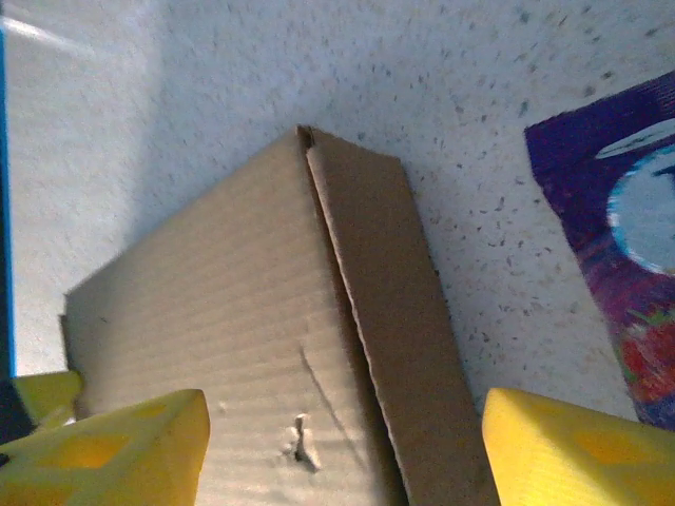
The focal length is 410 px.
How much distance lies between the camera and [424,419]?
139 millimetres

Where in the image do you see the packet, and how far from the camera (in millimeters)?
(622, 264), 112 millimeters

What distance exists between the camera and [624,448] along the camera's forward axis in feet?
0.225

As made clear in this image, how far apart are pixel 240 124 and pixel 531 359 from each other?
0.199 m

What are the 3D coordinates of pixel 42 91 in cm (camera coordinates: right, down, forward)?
(-33.7, -18.9, 46.5)

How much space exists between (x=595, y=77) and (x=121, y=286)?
24.8 cm

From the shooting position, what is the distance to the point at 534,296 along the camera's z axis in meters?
0.148

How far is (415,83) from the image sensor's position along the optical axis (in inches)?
6.84

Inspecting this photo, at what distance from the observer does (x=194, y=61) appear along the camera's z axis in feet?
0.900

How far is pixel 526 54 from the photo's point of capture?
5.74 inches

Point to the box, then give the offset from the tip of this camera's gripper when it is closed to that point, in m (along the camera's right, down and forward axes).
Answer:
(243, 348), offset (-0.040, 0.002, 0.072)

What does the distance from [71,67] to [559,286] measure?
0.478 m

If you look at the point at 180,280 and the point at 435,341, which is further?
the point at 180,280

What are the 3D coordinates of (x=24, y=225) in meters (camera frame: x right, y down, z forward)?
(-0.408, -0.042, 0.530)

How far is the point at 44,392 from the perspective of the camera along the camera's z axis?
269 mm

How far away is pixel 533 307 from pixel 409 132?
8.7cm

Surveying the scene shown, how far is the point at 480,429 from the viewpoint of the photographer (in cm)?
16.2

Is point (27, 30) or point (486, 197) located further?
point (27, 30)

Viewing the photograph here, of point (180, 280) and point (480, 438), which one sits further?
point (180, 280)
